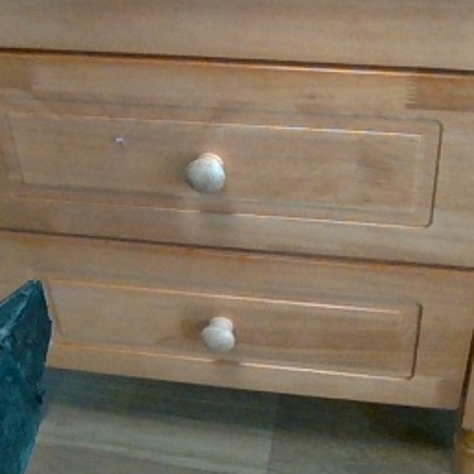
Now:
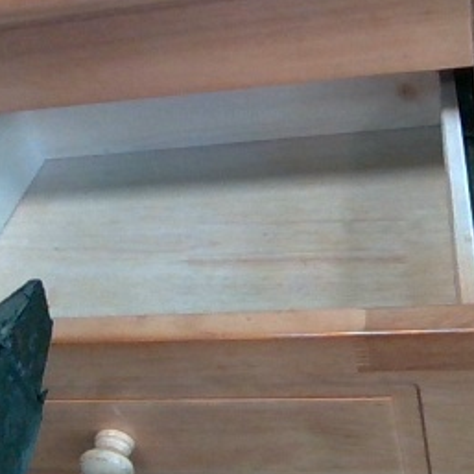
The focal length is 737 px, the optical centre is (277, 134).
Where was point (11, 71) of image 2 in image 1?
[45, 4]
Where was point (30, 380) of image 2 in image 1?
on the gripper
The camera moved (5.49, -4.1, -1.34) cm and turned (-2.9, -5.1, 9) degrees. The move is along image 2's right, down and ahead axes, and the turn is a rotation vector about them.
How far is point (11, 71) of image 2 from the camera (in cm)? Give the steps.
In image 1: (45, 4)
Lens distortion: small
Without the rotation = (45, 4) rotated by (2.9, 5.1, -9) degrees = (93, 1)
Shift in x = 93 - 11 = 82 px
Pixels from centre = 93 - 277 = -184 px
Depth = (focal length × move right - pixels from centre × move ahead) / shift = (737 × 5.49 - (-184) × (-1.34)) / 82 = (4046.13 - 246.56) / 82 = 3799.57 / 82 = 46.3 cm
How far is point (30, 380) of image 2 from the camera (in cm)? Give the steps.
In image 1: it moves with the camera, so can't triangulate
Depth by eye ≈ 9.3 cm
